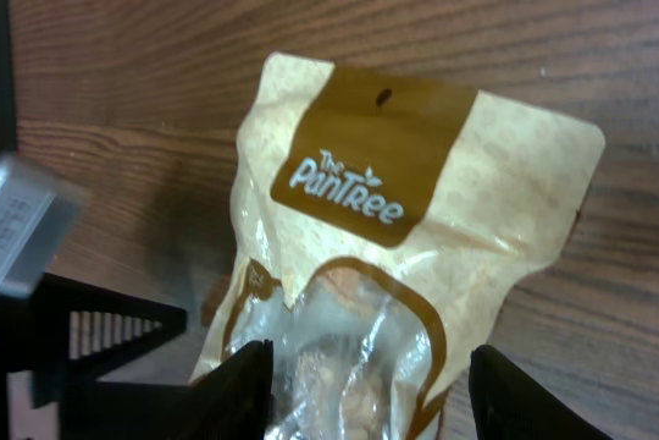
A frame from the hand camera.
Question: Move the jaws to point at the bag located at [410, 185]: how far each way in millimeters? Reply in plain English.
Answer: 13 mm to the right and 25 mm up, then it's aligned.

Question: Along the tool's pointing axis, how far past the tip is the bag in millimeters? Tell me briefly.
Answer: 58 mm forward.

